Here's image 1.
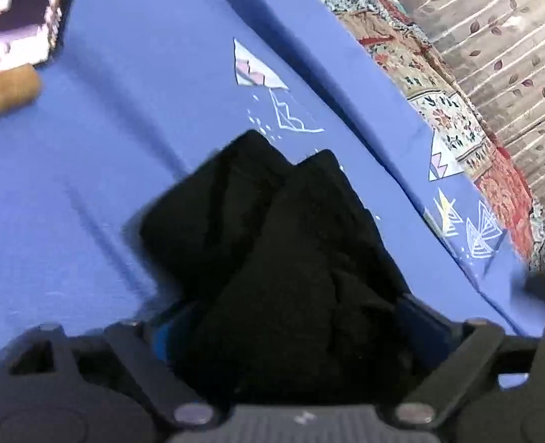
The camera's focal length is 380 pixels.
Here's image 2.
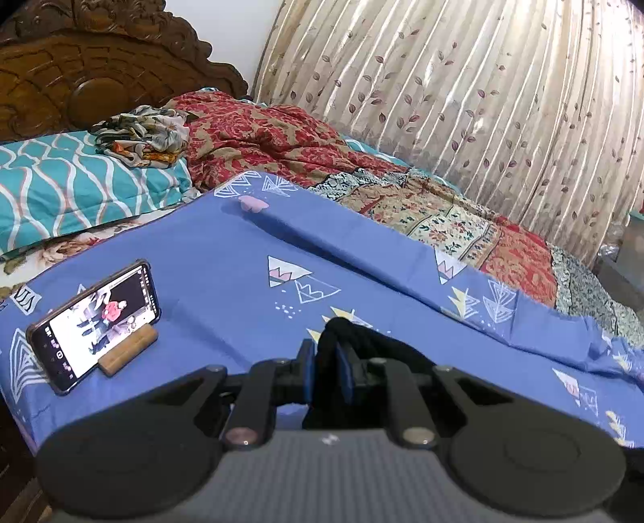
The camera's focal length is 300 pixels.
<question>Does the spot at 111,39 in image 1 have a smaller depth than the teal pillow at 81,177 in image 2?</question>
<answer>yes</answer>
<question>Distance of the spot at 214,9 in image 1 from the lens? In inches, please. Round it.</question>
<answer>15 inches</answer>
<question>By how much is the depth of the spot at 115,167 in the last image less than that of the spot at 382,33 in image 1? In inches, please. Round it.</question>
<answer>5 inches</answer>
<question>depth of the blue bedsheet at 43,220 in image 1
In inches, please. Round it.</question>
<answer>5 inches</answer>
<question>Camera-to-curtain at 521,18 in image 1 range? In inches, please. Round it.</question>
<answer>37 inches</answer>
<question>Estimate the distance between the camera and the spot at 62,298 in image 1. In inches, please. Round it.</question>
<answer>5 inches</answer>
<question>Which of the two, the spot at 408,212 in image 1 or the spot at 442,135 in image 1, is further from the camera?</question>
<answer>the spot at 442,135 in image 1</answer>
